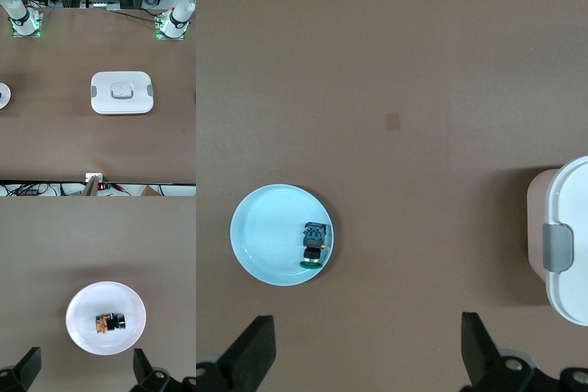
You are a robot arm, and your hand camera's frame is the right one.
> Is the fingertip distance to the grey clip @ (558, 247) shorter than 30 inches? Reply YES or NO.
YES
